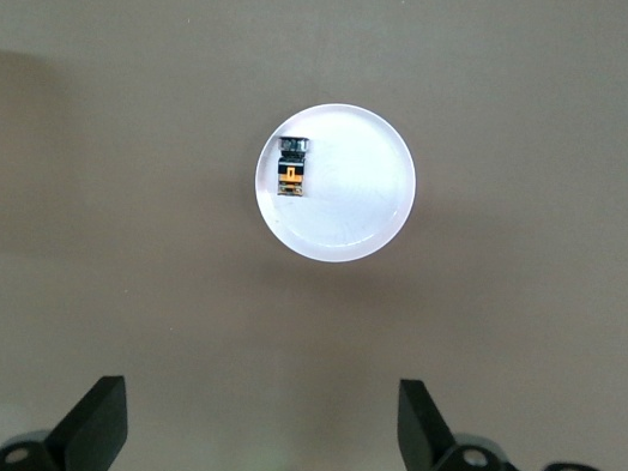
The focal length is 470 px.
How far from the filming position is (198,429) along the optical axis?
2.158 feet

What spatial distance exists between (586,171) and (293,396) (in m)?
0.46

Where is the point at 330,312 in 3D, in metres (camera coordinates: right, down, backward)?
(0.020, 0.098, -0.596)

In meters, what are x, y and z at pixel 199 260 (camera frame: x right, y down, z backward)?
(-0.147, 0.032, -0.591)

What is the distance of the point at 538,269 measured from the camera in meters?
0.56

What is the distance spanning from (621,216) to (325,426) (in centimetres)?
45.1

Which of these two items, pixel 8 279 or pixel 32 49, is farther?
pixel 8 279

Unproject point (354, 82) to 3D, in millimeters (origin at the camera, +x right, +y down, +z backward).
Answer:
(45, -174, -521)

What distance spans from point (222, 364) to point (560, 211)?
0.46m

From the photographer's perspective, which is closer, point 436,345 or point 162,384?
point 436,345

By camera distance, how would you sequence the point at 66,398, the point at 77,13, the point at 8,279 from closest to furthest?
1. the point at 77,13
2. the point at 8,279
3. the point at 66,398

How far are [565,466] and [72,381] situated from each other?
2.288 ft

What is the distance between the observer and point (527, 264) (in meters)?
0.56

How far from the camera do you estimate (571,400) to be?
605mm

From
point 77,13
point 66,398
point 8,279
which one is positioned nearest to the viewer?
point 77,13

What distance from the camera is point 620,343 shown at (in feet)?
1.90

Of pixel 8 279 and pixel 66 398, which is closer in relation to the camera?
pixel 8 279

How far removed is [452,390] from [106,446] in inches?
21.83

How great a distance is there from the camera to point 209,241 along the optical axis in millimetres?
583

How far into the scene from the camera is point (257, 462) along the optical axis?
2.180ft

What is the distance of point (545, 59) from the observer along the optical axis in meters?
0.50

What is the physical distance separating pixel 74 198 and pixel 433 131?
45.1 centimetres

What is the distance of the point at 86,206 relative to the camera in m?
0.58
